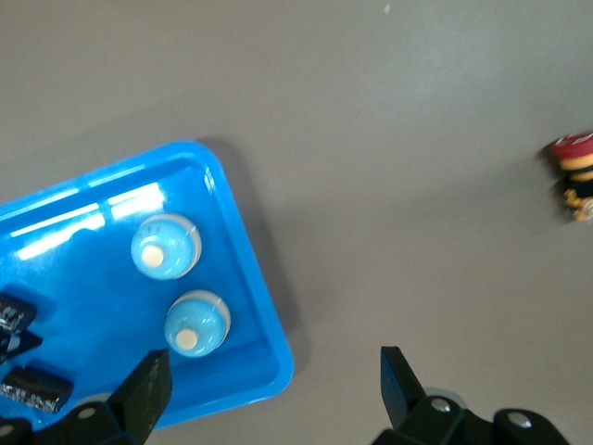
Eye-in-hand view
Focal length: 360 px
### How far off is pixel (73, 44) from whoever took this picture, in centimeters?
33.0

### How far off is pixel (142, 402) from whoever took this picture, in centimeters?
12.2

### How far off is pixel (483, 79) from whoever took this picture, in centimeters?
32.4

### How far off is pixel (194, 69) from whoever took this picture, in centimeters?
33.1

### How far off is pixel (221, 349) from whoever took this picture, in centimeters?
38.1

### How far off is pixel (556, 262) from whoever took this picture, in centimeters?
35.1

